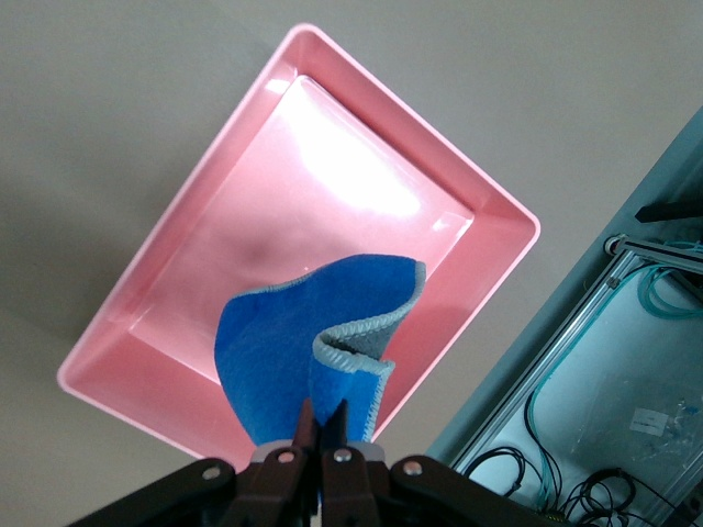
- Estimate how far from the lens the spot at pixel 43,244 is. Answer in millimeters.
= 384
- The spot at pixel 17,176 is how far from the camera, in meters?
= 0.368
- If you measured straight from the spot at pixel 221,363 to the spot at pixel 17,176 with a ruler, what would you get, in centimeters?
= 29.0
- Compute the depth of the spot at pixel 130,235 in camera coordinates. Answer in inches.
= 15.4
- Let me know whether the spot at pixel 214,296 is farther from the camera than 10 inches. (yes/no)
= yes
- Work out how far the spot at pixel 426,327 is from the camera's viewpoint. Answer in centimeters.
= 39.7
